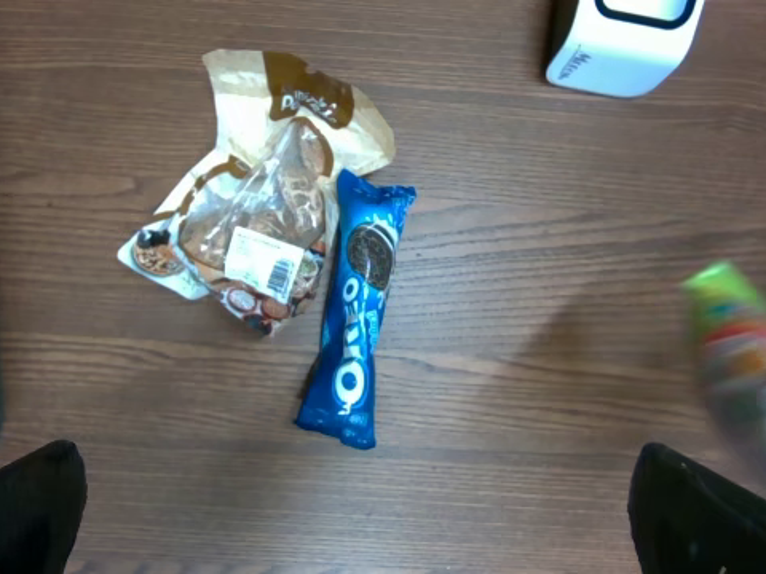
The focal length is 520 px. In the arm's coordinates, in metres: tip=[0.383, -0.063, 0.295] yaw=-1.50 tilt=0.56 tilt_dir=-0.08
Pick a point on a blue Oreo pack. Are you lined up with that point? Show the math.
Blue Oreo pack: at (339, 405)
Where the gripper would land: (312, 369)
Gap right in the picture ~ 0.018 m
Gap up in the picture ~ -0.022 m
Picture right, in the arm's axes = (cos(yaw), sin(yaw)) = (cos(-1.50), sin(-1.50)) = (0.071, -0.997)
Picture up, in the arm's axes = (-sin(yaw), cos(yaw)) = (0.997, 0.071)
Move = gap right * picture right + gap up * picture up = 0.018 * (0.071, -0.997) + (-0.022) * (0.997, 0.071) = (-0.021, -0.020) m
New position = tip + move = (0.383, -0.063) + (-0.021, -0.020) = (0.362, -0.083) m
Distance to move = sqrt((-0.021)**2 + (-0.020)**2) = 0.029 m
Lined up (within 0.02 m)? 0.029 >= 0.02, so no
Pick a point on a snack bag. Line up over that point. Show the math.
Snack bag: at (236, 238)
Where the gripper would land: (312, 369)
Gap right in the picture ~ -0.053 m
Gap up in the picture ~ 0.090 m
Picture right, in the arm's axes = (cos(yaw), sin(yaw)) = (cos(-1.50), sin(-1.50)) = (0.071, -0.997)
Picture up, in the arm's axes = (-sin(yaw), cos(yaw)) = (0.997, 0.071)
Move = gap right * picture right + gap up * picture up = -0.053 * (0.071, -0.997) + 0.090 * (0.997, 0.071) = (0.086, 0.059) m
New position = tip + move = (0.383, -0.063) + (0.086, 0.059) = (0.469, -0.004) m
Distance to move = sqrt(0.086**2 + 0.059**2) = 0.104 m
Lined up before the move (within 0.02 m)? 0.104 >= 0.02, so no
